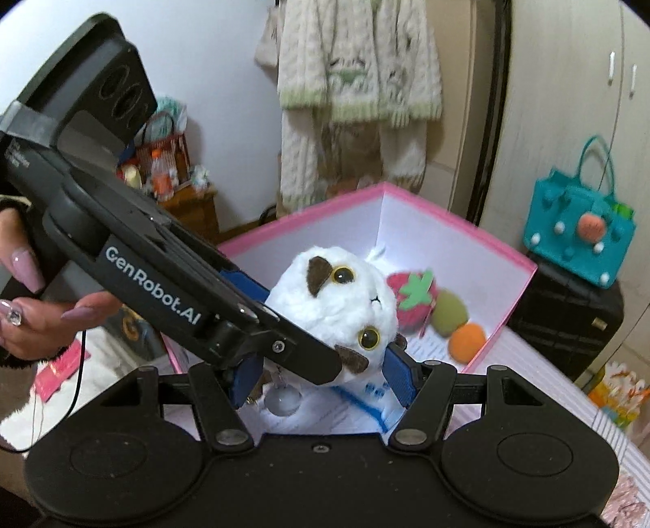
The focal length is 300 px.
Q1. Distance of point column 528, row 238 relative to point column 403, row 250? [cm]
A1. 53.6 centimetres

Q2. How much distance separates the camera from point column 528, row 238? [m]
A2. 0.656 metres

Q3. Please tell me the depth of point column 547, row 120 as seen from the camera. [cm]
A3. 57.8 centimetres

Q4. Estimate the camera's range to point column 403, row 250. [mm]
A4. 366 millimetres

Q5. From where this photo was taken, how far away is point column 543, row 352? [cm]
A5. 69.1 centimetres

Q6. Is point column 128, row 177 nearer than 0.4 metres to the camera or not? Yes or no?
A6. no

